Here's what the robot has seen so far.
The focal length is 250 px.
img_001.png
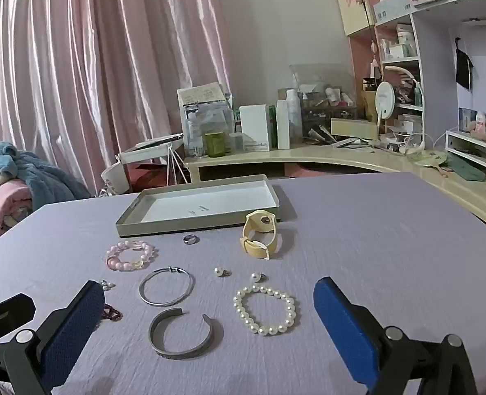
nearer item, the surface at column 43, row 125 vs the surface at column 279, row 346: the surface at column 279, row 346
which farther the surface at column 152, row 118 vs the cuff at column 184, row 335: the surface at column 152, row 118
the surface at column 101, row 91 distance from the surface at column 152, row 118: 32.0 centimeters
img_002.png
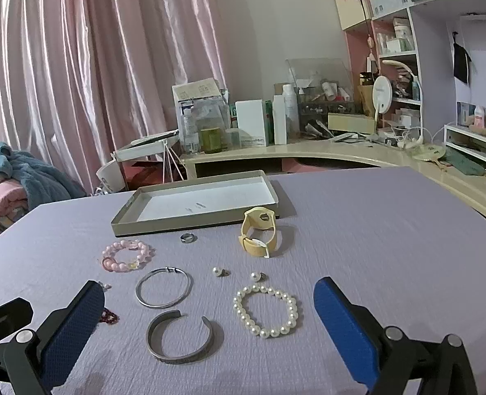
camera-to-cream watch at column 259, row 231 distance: 39.0 centimeters
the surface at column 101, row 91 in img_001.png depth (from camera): 107.0 centimeters
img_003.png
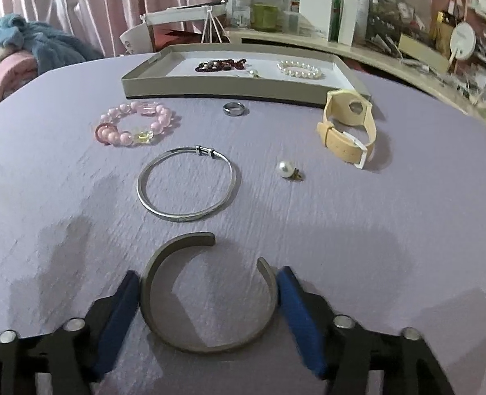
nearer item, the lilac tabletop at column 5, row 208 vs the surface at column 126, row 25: the lilac tabletop at column 5, row 208
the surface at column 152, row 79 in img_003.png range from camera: 25.8 centimeters
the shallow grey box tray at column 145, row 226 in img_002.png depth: 40.7 centimeters
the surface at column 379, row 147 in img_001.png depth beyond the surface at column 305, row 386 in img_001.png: 77.4 centimeters
